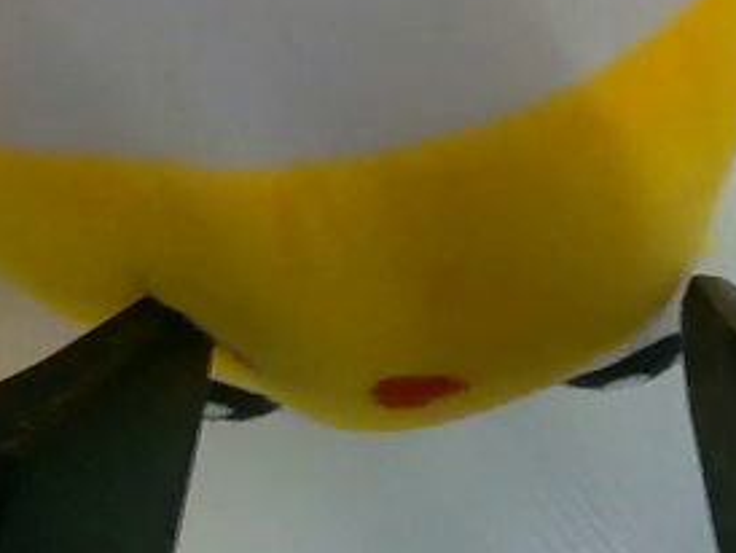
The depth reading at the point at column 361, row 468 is 230 millimeters.
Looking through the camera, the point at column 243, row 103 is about 110 millimeters away.
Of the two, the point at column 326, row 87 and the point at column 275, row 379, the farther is the point at column 275, row 379.
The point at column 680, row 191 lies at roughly 126 millimeters from the camera.
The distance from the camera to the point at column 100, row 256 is 122 millimeters.
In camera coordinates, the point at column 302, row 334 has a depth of 124 millimeters.
